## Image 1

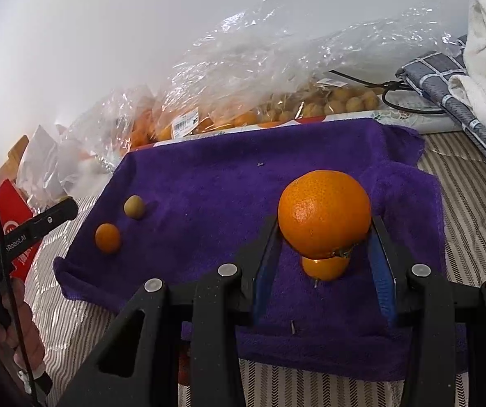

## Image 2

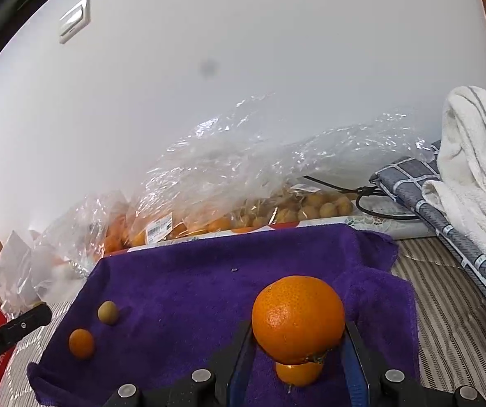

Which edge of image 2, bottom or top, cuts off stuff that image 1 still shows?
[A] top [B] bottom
[B]

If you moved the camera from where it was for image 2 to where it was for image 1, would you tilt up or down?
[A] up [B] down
[B]

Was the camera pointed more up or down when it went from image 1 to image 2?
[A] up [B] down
[A]

